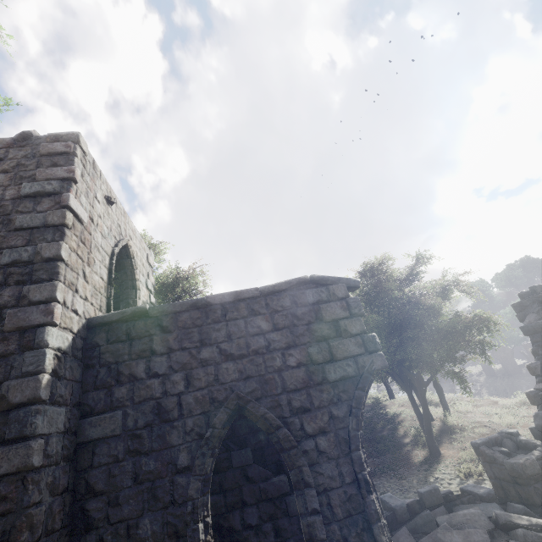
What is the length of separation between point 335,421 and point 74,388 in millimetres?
4848

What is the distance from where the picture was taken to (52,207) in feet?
18.5

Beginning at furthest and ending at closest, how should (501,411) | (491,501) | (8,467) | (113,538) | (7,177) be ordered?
(501,411) > (491,501) > (7,177) > (113,538) > (8,467)

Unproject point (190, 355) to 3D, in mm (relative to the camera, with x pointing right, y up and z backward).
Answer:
(-1637, -1724, -5543)

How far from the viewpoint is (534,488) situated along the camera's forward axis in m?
7.14

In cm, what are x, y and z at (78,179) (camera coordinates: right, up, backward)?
(-438, 209, -616)

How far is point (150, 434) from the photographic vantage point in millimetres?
4859

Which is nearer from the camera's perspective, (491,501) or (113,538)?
(113,538)

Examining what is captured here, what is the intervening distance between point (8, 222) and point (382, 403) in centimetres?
2742

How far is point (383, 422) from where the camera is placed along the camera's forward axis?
18047 millimetres

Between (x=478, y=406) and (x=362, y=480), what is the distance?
1971cm

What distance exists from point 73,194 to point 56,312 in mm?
2850

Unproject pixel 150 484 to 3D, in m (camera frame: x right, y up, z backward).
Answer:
(-2.02, -3.58, -4.54)

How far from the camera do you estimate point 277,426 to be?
5.02m

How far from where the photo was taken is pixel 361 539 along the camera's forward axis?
173 inches

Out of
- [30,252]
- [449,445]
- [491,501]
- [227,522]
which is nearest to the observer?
[30,252]

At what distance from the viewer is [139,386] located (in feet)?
17.1

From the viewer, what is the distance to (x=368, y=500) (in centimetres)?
460

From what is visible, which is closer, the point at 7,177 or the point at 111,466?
the point at 111,466

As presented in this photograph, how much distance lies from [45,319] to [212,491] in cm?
575

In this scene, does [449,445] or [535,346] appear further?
[449,445]

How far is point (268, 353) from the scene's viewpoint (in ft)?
18.6

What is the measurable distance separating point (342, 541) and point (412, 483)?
972cm
